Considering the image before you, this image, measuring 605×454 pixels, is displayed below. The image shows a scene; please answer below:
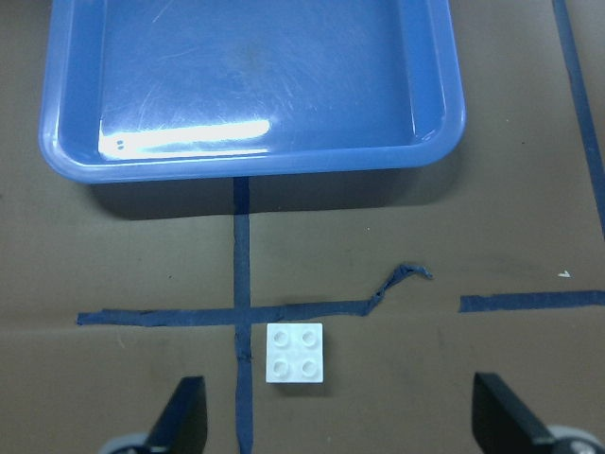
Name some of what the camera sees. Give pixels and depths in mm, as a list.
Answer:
- tray [246, 166]: 259 mm

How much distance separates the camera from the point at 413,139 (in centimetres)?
29.8

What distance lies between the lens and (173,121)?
0.305m

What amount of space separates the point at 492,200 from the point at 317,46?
0.163 meters

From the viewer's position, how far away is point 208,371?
0.265 meters

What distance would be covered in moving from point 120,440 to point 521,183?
0.974 ft

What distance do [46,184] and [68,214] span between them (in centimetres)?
2.7

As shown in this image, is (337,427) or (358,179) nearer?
(337,427)

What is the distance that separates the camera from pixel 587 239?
11.12 inches

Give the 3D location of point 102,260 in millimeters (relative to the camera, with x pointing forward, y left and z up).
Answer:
(282, 129, -21)

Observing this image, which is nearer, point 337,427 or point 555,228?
point 337,427

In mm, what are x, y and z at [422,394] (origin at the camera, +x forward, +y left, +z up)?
(260, -70, -99)

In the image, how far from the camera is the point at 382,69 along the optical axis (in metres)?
0.314

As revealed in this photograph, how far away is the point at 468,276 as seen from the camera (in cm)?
27.7

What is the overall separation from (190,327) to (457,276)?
169 millimetres

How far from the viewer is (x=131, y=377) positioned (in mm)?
264

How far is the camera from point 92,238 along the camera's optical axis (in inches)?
11.23

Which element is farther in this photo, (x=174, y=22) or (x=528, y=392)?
(x=174, y=22)
